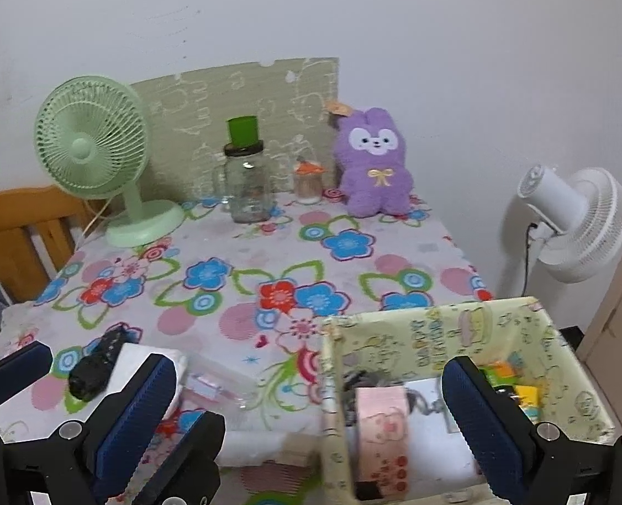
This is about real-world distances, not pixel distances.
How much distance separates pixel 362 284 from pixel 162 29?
60.7cm

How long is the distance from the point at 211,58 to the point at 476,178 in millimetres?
641

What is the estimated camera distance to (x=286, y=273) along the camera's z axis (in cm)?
47.0

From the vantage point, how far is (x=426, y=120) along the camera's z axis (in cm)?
65.6

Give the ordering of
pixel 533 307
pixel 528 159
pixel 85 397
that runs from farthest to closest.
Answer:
pixel 528 159, pixel 85 397, pixel 533 307

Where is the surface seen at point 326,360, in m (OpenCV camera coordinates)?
(0.010, 0.072, 0.218)

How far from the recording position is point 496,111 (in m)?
0.64

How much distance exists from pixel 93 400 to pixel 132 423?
1.005 ft

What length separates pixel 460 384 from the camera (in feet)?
0.31

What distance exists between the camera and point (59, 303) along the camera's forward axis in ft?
1.40

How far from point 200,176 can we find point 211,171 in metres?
0.03

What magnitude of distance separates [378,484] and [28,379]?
0.23 metres

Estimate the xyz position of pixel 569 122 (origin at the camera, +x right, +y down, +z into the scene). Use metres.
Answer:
(0.669, -0.343, 0.645)

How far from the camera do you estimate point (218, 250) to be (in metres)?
0.53

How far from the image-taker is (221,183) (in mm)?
710

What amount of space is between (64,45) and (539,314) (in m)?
0.92

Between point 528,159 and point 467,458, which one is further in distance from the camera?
point 528,159

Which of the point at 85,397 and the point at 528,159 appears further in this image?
the point at 528,159

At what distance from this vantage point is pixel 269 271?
0.48m

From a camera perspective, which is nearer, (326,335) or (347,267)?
(326,335)

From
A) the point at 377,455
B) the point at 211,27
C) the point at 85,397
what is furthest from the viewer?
the point at 211,27

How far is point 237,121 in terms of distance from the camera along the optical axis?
0.52m

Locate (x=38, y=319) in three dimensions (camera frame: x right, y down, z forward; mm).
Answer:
(-421, 100, 395)
